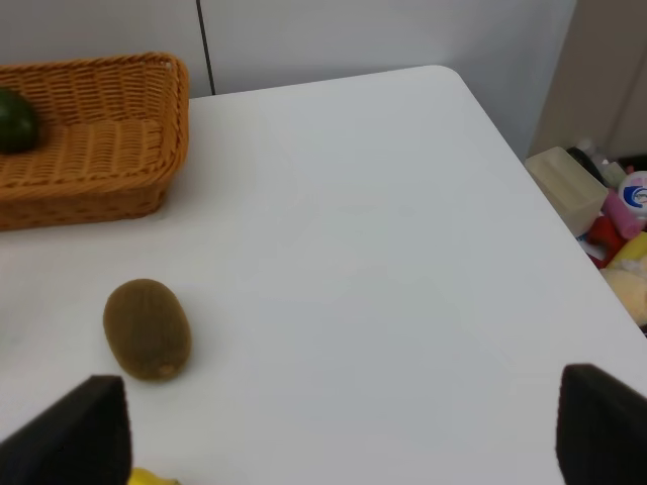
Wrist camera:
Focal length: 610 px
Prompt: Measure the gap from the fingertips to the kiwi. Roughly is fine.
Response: ~30cm

